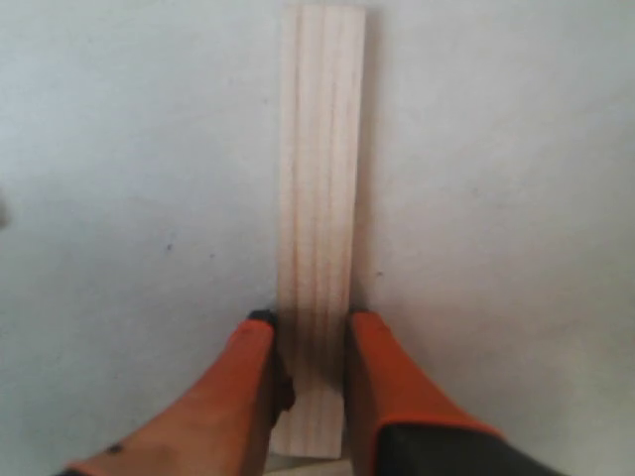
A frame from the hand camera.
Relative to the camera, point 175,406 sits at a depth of 7.6 centimetres.
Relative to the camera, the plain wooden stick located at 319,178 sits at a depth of 10.9 centimetres.
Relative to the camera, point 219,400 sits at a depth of 7.7 centimetres.
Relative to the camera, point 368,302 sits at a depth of 12.1 centimetres.
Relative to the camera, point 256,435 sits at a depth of 7.9 centimetres.
